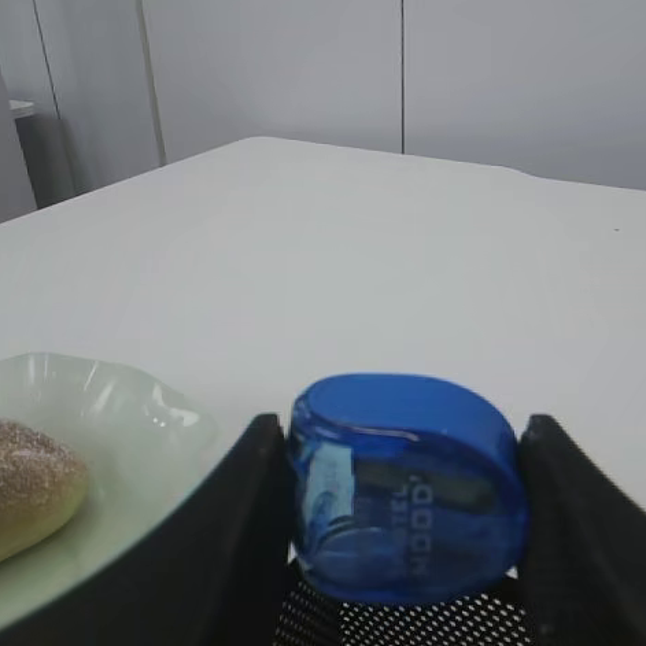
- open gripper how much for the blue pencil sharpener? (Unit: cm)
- Approximately 3.5cm
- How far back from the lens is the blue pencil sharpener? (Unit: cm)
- Approximately 10.3cm
